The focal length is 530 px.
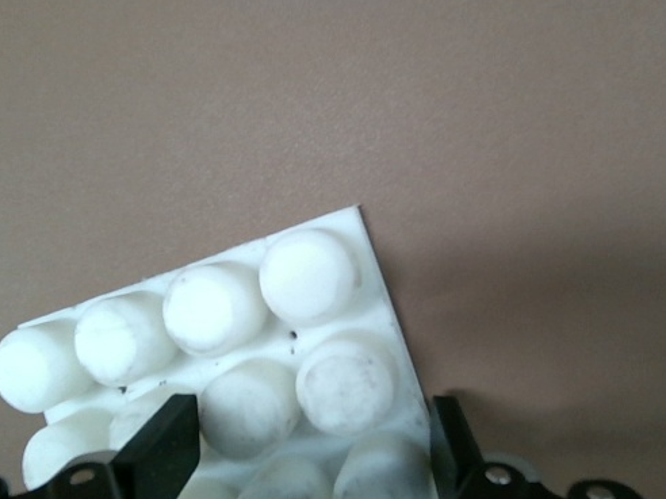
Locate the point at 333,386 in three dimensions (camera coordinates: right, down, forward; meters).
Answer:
(0.000, 0.037, 0.143)

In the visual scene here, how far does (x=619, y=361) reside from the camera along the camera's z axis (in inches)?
5.76

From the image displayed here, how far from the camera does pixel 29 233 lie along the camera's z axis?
0.193 metres

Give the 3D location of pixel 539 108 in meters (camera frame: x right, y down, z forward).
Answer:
(0.060, -0.041, 0.147)

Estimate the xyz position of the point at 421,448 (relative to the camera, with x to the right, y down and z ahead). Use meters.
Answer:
(0.025, 0.057, 0.151)

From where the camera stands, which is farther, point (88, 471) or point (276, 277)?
point (276, 277)

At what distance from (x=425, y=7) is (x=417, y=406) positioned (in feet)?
0.391

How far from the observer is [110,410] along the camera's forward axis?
0.169 meters

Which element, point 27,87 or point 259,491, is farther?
point 27,87

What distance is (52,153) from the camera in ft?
0.618

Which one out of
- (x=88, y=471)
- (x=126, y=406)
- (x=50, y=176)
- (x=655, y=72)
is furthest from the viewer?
(x=50, y=176)

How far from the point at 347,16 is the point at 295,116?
0.114ft

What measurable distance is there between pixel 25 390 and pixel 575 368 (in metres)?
0.163

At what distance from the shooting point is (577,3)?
14.3 centimetres

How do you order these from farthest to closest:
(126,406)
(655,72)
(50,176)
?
1. (50,176)
2. (126,406)
3. (655,72)

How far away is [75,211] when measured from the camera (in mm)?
187

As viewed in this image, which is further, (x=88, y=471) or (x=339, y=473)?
(x=339, y=473)

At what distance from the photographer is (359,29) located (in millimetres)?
159

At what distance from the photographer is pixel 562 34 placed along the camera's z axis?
14.4 cm

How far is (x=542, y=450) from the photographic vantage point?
0.153 metres

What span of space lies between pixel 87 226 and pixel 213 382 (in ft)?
0.252

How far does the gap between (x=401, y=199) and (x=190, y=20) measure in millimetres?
93

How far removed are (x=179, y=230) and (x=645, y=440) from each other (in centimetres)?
15.5
